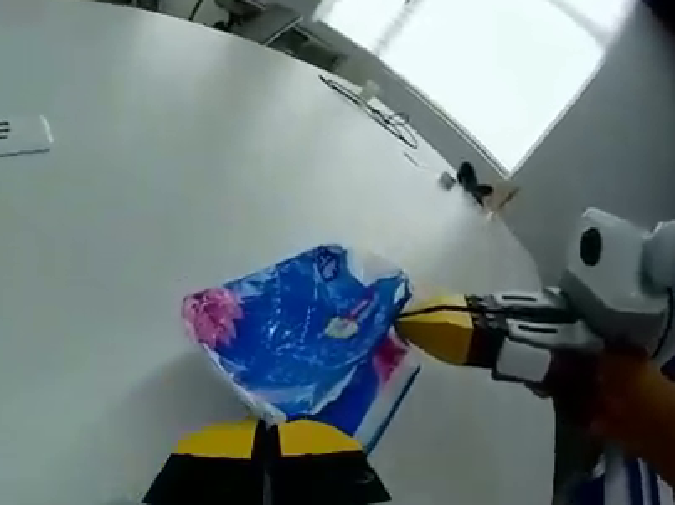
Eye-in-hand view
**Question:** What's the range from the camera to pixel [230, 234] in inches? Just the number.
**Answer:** 9.9

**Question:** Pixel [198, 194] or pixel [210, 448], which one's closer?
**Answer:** pixel [210, 448]

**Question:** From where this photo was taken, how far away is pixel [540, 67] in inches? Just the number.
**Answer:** 64.8

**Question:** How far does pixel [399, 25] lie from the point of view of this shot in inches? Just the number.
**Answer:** 79.1

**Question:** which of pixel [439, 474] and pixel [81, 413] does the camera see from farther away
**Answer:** pixel [439, 474]

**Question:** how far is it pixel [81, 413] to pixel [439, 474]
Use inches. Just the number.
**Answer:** 9.4

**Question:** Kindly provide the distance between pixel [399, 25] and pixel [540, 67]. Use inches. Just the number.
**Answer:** 37.9

